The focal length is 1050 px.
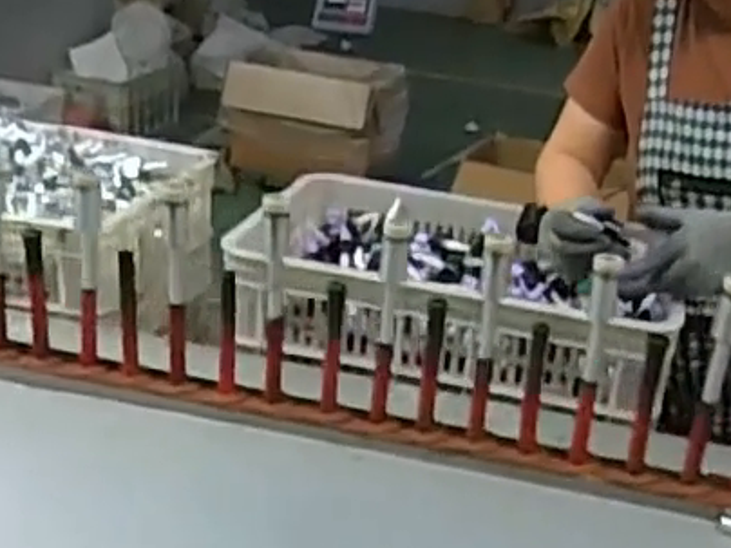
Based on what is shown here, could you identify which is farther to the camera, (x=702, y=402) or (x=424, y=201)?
(x=424, y=201)

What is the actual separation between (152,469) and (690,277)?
0.593m

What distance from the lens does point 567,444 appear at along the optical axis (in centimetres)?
102.9

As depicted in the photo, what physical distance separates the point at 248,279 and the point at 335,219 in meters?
0.301

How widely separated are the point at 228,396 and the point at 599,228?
0.436 metres

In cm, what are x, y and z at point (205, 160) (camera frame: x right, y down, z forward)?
(-22.1, -15.8, 148.8)

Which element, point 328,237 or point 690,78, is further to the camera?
point 328,237

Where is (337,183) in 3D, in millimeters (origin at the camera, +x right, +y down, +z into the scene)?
(-38, -123, 1449)

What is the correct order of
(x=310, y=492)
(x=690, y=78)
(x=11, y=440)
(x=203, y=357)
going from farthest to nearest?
(x=690, y=78)
(x=203, y=357)
(x=11, y=440)
(x=310, y=492)

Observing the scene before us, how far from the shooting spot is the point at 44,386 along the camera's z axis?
1083 millimetres

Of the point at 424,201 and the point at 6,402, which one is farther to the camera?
the point at 424,201

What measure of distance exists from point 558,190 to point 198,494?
69.6 cm

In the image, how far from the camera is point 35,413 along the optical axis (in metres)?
1.049

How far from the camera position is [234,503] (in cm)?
92.4

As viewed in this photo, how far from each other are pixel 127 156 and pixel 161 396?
540 millimetres

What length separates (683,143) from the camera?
1.298 meters

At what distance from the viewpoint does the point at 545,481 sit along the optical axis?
95.6cm

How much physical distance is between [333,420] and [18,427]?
0.299m

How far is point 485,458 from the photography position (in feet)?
3.251

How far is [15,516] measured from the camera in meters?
0.931

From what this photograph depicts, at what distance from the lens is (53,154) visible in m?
1.421

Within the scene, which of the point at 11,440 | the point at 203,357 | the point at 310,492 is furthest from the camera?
the point at 203,357

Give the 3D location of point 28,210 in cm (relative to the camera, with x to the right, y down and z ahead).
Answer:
(-40.2, -7.5, 129.5)
